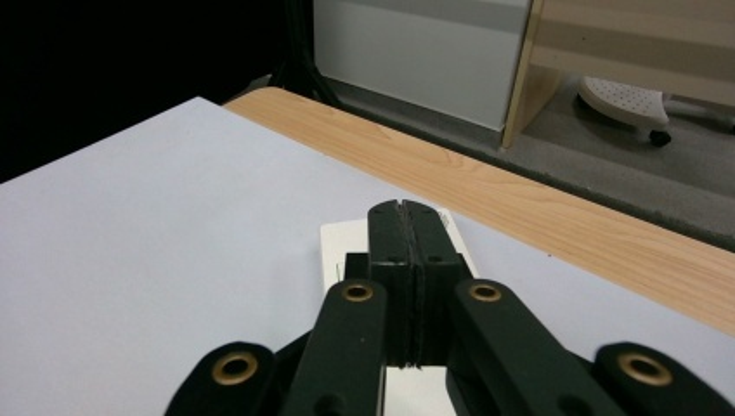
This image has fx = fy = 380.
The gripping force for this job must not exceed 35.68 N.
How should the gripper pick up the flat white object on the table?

Grip its edges gently

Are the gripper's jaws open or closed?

Closed

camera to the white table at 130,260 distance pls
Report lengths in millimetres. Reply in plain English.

It's about 257 mm away.

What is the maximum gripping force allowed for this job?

35.68 N

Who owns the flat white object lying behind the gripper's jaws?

The photo can't tell who owns it.

